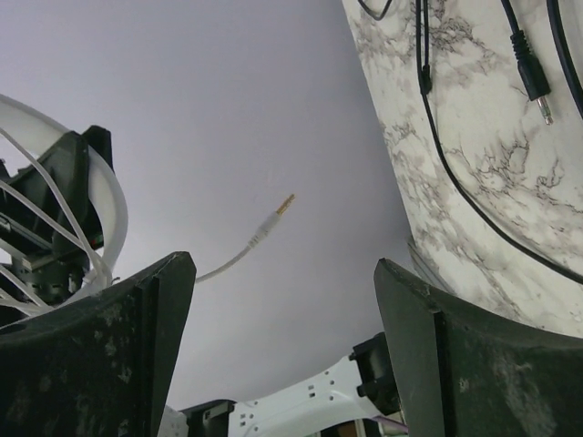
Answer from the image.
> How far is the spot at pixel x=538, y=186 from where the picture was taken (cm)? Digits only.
20.6
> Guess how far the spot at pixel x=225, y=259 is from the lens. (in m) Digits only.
0.712
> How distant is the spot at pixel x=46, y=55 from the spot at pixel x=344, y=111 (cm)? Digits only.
52.4
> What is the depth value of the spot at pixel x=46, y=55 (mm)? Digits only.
608
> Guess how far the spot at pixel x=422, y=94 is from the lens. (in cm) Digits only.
31.5
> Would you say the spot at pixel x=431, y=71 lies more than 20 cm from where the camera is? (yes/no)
Yes
